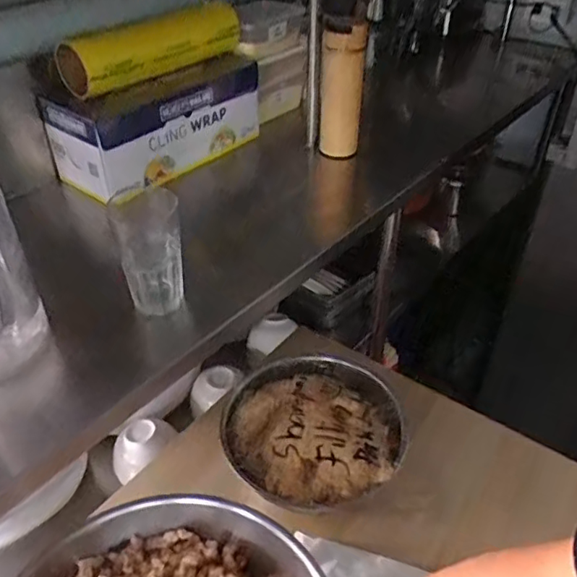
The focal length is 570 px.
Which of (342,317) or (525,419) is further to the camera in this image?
(525,419)

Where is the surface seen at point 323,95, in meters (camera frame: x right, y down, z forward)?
(0.061, -0.335, 0.982)

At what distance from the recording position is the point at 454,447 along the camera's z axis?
704 millimetres

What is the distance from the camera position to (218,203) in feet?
3.36

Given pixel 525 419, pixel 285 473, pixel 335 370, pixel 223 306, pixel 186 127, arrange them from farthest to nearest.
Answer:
pixel 525 419
pixel 223 306
pixel 186 127
pixel 335 370
pixel 285 473

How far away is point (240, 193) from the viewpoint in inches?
40.70

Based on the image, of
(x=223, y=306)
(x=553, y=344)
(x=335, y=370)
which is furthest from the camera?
(x=553, y=344)

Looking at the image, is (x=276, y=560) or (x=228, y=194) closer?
(x=276, y=560)

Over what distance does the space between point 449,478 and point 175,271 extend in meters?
0.41

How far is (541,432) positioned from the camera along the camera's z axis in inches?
57.40

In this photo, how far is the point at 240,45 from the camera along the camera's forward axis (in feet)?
3.34

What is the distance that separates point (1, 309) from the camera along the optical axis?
57.2cm

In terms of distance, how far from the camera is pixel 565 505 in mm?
655

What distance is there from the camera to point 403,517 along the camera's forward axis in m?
0.65

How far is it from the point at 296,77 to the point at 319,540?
81.3 cm

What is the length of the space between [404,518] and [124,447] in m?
0.46

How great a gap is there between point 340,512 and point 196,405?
1.277ft

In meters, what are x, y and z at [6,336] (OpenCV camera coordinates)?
(-0.294, 0.050, 0.592)

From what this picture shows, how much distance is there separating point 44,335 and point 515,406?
1.19 meters

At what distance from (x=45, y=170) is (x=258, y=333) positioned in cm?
46.9

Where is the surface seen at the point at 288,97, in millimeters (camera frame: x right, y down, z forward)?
(-1, -379, 1129)

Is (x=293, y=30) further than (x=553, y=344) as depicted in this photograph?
No

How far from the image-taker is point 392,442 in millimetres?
654
